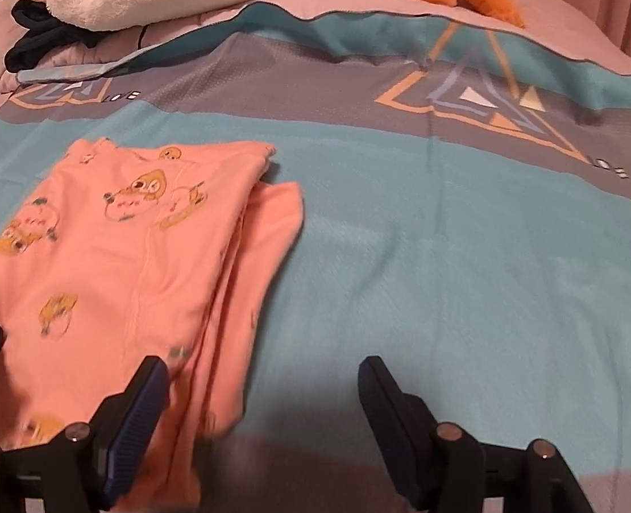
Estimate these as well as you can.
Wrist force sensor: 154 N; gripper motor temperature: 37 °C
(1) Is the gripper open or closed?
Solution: The gripper is open.
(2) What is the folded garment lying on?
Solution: On the bedding.
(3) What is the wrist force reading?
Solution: The wrist force sensor reads 154 N.
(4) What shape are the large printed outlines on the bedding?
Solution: They are triangles.
(5) Report the depth value at the spot at (469,405).
Solution: 140 millimeters
